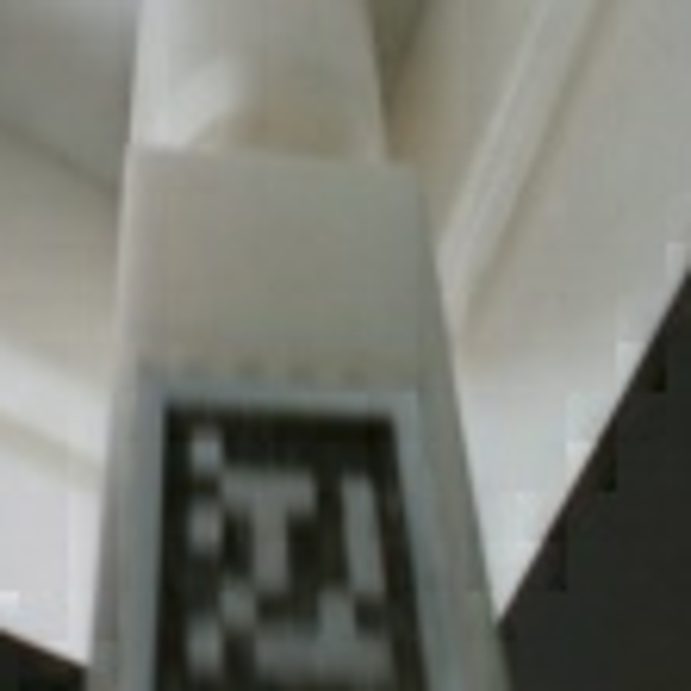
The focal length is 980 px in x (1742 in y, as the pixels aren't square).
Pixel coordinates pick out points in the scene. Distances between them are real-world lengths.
The distance from the spot at pixel 90,395 to the spot at pixel 40,476 is 1.1 centimetres.
The straight-line distance between the spot at pixel 662,470 and the spot at pixel 84,619 is 10.2 centimetres.
In this image, the depth of the spot at pixel 40,476 is roughly 12.8 centimetres.
Along the camera's viewing axis, the spot at pixel 575,606 is 19.1 centimetres out.
Of the pair the spot at pixel 357,52 and the spot at pixel 662,470, the one farther out is the spot at pixel 662,470.
A string stretched from the spot at pixel 357,52 to the spot at pixel 575,606 would measure 9.4 centimetres.
The camera is separated from the spot at pixel 84,619 by 13.9 centimetres.
The z-distance from the camera to the spot at pixel 90,395 is 12.4 centimetres.
